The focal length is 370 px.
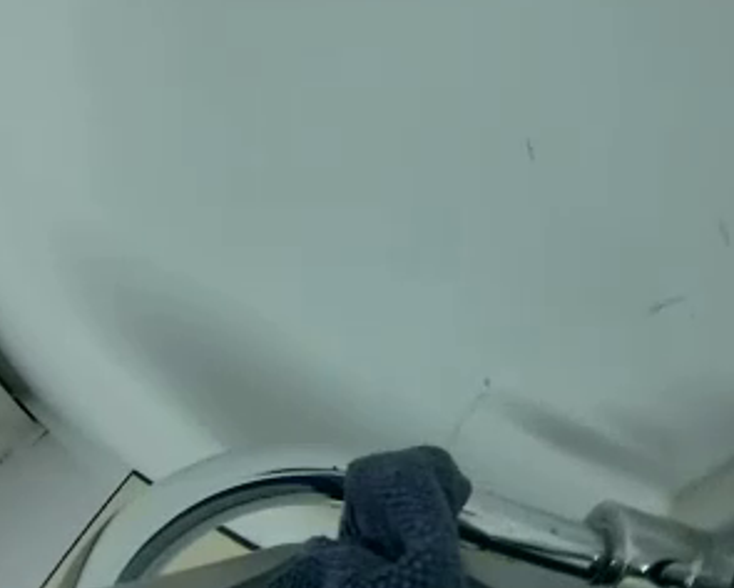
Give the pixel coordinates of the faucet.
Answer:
(680, 571)

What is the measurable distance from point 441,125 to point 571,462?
0.168 meters

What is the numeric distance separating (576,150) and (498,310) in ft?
0.216

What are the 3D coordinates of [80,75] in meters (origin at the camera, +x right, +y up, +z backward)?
(-0.164, 0.133, -0.179)

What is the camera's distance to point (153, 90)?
0.164 metres

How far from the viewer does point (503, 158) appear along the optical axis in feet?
0.367

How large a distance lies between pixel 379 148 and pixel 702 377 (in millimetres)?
146

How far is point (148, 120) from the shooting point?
0.577ft

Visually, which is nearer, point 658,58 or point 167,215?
point 658,58

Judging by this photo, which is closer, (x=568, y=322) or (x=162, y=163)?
(x=568, y=322)

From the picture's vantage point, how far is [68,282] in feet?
1.122

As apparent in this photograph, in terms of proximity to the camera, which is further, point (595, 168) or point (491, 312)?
point (491, 312)

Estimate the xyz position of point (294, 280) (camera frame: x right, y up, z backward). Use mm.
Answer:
(-36, 7, -188)

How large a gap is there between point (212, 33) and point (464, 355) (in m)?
0.173

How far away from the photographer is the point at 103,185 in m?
0.224

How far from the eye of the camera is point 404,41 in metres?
0.108

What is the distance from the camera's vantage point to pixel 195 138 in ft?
0.550

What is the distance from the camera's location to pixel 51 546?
30.13 inches
